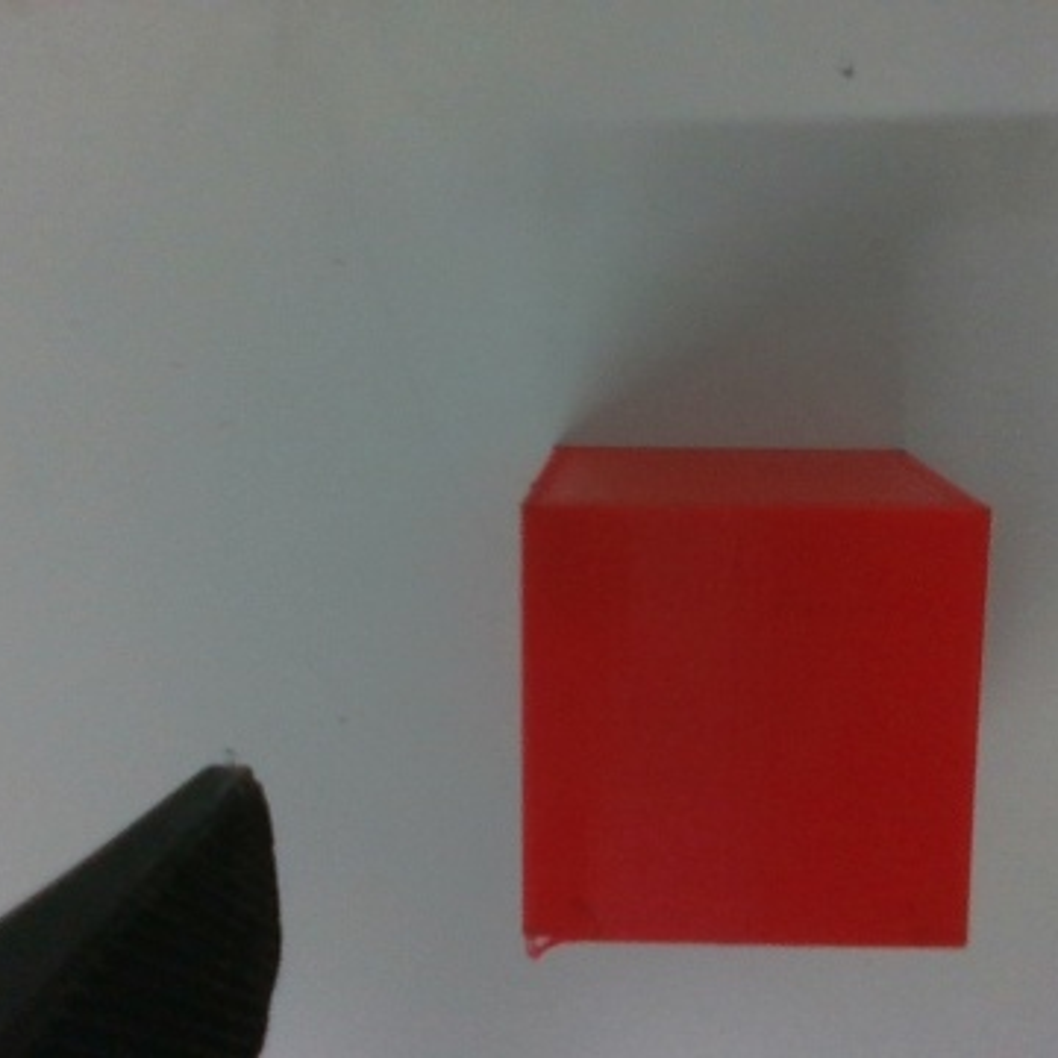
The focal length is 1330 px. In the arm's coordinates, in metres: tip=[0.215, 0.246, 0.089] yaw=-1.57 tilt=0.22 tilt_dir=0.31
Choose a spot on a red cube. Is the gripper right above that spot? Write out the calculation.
Red cube: at (747, 700)
Spot straight below the gripper: (677, 771)
Gap right in the picture ≈ 0.008 m
Gap up in the picture ≈ 0.008 m
Picture right, in the arm's axes = (cos(yaw), sin(yaw)) = (cos(-1.57), sin(-1.57)) = (0.001, -1.000)
Picture up, in the arm's axes = (-sin(yaw), cos(yaw)) = (1.000, 0.001)
Move = gap right × picture right + gap up × picture up = 0.008 × (0.001, -1.000) + 0.008 × (1.000, 0.001) = (0.008, -0.008) m
Target = tip + move = (0.215, 0.246) + (0.008, -0.008) = (0.223, 0.238) m
Length of the move = √(0.008² + (-0.008)²) = 0.011 m
Lined up (within 0.02 m)? 0.011 < 0.02, so yes
